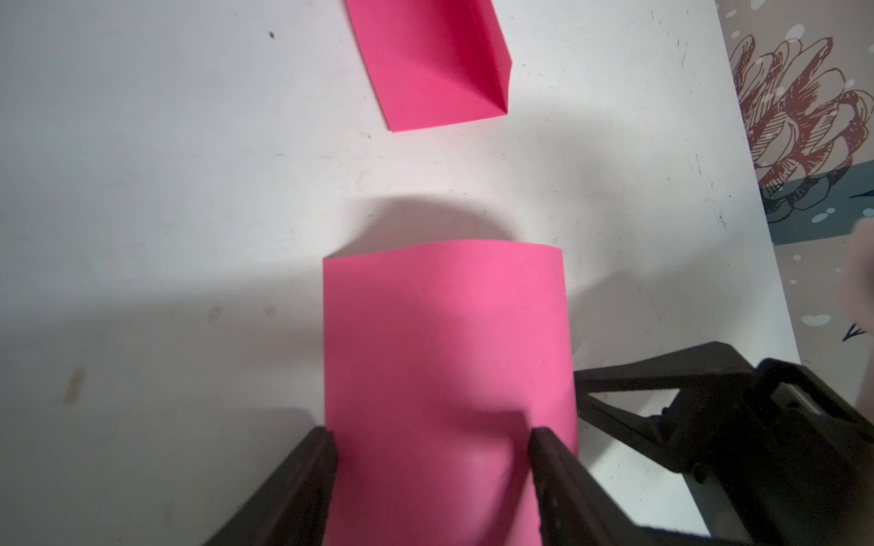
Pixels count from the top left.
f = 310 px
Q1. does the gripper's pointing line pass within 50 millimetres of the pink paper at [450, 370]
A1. yes

